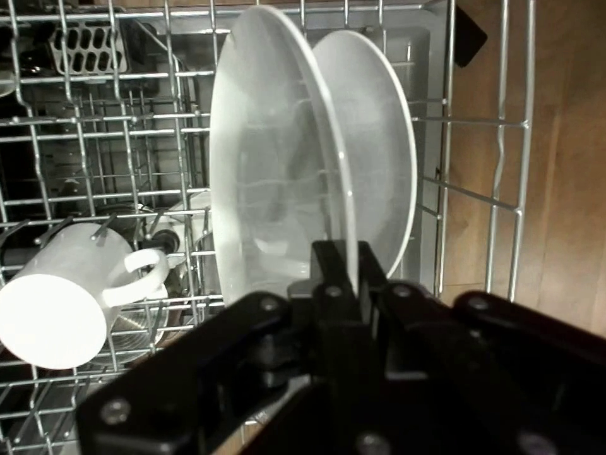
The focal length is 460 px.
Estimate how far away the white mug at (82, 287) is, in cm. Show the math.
Actual size ~ 12.1 cm
Edge pixels: (12, 352), (130, 245)
Size in the image = sqrt((130 - 12)**2 + (352 - 245)**2) = 159 px
Depth = focal length * actual size / size in the image = 460 * 12.1 / 159 = 35.0 cm
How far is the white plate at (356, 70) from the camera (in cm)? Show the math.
Actual size ~ 15.7 cm
Edge pixels: (349, 31), (402, 254)
Size in the image = sqrt((402 - 349)**2 + (254 - 31)**2) = 229 px
Depth = focal length * actual size / size in the image = 460 * 15.7 / 229 = 31.5 cm
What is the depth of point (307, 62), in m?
0.158
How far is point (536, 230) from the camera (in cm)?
113.8
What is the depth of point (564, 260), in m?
1.163
